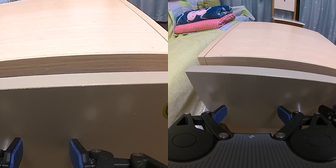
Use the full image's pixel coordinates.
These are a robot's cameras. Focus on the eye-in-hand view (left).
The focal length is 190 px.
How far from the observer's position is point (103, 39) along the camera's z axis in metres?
0.195

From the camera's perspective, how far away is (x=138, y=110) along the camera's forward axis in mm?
123

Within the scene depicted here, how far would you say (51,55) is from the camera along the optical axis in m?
0.170

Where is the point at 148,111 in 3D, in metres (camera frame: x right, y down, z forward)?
(0.045, 0.018, 0.124)

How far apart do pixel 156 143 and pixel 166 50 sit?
3.52 inches

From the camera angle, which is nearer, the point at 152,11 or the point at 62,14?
the point at 62,14

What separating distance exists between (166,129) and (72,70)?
0.320 ft

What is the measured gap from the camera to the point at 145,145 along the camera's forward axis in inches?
5.65

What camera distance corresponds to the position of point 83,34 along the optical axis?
20.9 centimetres

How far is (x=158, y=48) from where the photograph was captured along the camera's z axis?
0.586 feet

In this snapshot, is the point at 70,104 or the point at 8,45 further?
the point at 8,45

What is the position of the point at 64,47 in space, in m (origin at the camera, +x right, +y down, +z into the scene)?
(-0.019, -0.036, 0.183)

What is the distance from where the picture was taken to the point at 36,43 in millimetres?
195

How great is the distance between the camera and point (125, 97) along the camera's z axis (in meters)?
0.116

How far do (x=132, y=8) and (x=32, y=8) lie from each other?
0.190 metres

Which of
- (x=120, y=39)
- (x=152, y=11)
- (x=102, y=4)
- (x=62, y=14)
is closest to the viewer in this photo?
(x=120, y=39)

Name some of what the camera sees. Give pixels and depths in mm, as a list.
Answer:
- light wooden bedside cabinet (41, 34): 216 mm

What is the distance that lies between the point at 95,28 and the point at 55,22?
64mm
